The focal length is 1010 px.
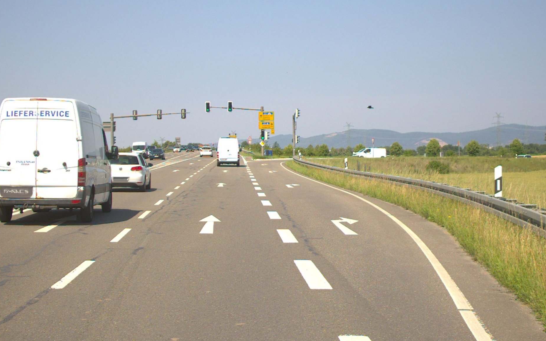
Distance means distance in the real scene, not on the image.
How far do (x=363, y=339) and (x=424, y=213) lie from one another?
1723cm

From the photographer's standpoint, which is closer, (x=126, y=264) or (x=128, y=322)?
(x=128, y=322)

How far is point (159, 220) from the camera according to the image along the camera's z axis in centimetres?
2175

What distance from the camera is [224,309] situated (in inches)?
392

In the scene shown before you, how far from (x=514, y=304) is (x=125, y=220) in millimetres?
12688

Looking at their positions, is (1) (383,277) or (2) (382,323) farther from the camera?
(1) (383,277)

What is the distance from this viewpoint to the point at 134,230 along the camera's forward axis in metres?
19.2

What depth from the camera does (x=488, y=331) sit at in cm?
862

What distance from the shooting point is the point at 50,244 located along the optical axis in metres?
16.3

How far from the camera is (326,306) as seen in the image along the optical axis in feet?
33.4

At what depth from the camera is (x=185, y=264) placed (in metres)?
13.6

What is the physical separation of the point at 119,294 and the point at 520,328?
4.25m

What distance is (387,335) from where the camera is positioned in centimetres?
862

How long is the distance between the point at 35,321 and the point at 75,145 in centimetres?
1122

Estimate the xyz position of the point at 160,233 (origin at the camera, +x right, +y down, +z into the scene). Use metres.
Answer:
(-2.07, 1.16, 18.53)

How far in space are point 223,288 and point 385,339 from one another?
3242 millimetres

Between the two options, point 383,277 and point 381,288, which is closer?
point 381,288

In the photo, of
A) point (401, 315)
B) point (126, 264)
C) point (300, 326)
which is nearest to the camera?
point (300, 326)

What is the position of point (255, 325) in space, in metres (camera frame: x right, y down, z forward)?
(-0.16, 1.38, 9.01)

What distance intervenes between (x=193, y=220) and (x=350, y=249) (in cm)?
659

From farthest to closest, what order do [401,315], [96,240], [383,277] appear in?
1. [96,240]
2. [383,277]
3. [401,315]

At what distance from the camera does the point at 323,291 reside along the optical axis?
11.1 m

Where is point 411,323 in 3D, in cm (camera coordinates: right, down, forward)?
(125, 137, 906)
